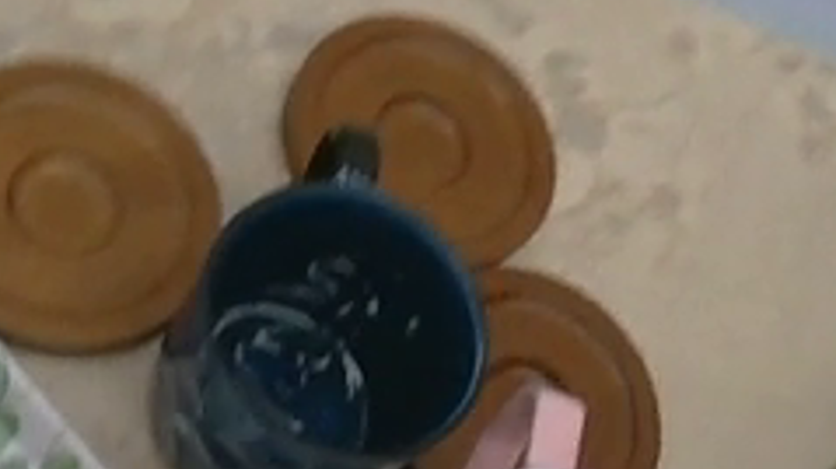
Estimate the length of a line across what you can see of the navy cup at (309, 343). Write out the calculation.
Actual size ≈ 11.4 cm
Opposite edges: (161, 454), (447, 240)
Size in the image = sqrt((447 - 161)^2 + (454 - 240)^2) = 357 px
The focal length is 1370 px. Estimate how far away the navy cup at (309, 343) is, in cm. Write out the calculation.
Distance from the camera = focal length * actual size / size in the image = 1370 * 11.4 / 357 = 43.7 cm
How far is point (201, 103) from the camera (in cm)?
50.5
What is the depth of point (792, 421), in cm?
54.1
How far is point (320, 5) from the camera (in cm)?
53.6
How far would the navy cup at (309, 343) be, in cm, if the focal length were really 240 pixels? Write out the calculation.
Distance from the camera = focal length * actual size / size in the image = 240 * 11.4 / 357 = 7.7 cm
